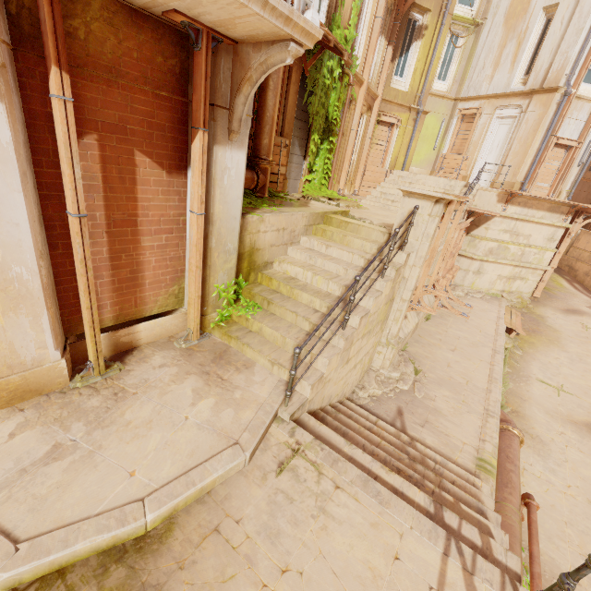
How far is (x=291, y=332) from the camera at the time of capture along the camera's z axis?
16.9 ft

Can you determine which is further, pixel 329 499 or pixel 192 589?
pixel 329 499

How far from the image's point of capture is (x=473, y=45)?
56.2ft

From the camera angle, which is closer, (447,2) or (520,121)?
(447,2)

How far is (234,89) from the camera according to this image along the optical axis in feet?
13.0

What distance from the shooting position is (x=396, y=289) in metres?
6.75

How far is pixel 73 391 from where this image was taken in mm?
3807

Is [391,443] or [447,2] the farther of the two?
[447,2]

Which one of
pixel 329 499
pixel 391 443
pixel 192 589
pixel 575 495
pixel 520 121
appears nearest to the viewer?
pixel 192 589

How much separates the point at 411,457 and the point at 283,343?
2.99 meters

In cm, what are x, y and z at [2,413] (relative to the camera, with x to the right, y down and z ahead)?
(-335, 135, 338)

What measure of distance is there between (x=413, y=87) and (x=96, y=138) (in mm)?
16598

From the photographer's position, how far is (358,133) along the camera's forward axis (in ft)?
48.5

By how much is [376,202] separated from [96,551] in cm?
1383

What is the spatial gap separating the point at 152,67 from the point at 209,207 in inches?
68.6

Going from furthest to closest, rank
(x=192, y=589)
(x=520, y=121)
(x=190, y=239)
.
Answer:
(x=520, y=121) > (x=190, y=239) > (x=192, y=589)

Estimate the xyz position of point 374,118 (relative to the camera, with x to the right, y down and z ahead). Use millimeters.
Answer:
(3889, -8710, 14555)

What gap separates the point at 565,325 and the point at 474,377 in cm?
940

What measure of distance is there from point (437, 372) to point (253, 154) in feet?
25.4

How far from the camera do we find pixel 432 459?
17.8 feet

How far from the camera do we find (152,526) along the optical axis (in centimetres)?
276

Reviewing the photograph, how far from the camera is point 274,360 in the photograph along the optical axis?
4758 mm

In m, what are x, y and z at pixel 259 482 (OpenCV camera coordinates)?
(-0.41, 2.11, 3.34)
